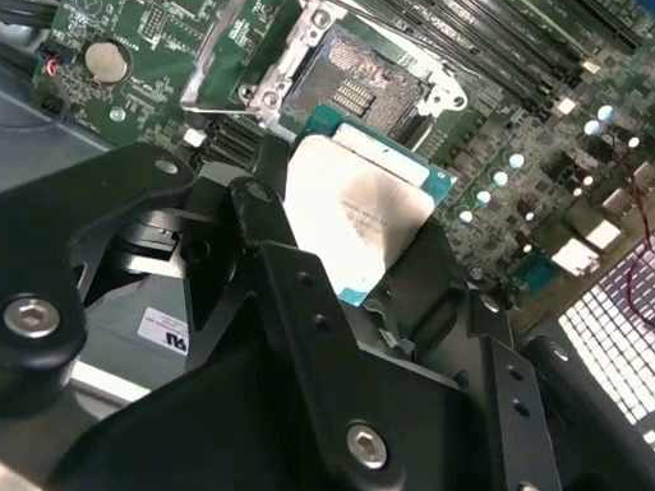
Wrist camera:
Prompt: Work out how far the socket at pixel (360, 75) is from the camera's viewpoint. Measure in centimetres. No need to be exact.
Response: Roughly 25 centimetres

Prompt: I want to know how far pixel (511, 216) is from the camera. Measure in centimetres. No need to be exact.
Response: Roughly 30 centimetres

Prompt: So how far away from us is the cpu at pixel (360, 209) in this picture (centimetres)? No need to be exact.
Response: Roughly 15 centimetres

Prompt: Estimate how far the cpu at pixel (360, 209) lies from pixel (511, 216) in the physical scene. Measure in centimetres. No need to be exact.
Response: Roughly 19 centimetres

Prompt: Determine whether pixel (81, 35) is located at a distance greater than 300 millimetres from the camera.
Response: Nope

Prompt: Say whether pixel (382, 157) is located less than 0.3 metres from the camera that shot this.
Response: Yep

